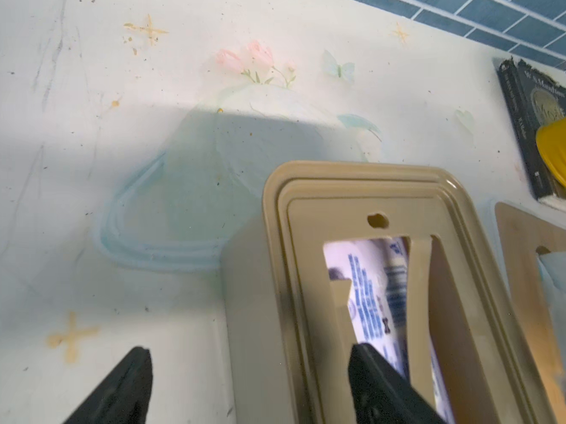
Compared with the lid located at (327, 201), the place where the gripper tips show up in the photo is lower.
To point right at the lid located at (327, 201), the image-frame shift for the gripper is up.
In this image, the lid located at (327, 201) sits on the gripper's right.
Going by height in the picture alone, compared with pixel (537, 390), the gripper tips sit higher.
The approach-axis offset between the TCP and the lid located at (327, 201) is 1.8 inches.
